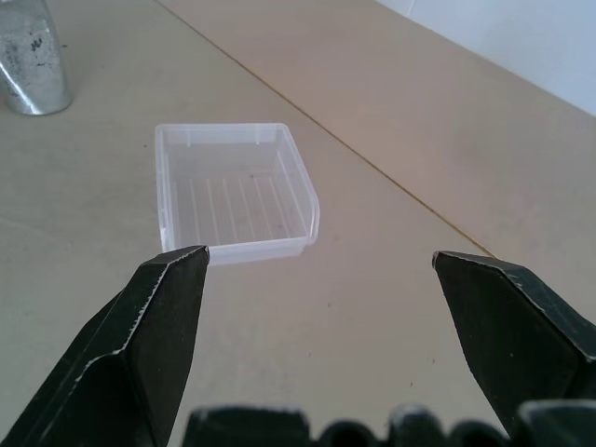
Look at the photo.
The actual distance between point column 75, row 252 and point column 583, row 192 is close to 51.9cm.
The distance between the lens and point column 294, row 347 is 23.5cm.
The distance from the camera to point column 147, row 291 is 6.8cm.
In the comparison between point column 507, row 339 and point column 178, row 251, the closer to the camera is point column 507, row 339.
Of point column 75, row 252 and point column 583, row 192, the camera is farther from point column 583, row 192.
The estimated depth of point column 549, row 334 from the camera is 6.3cm.
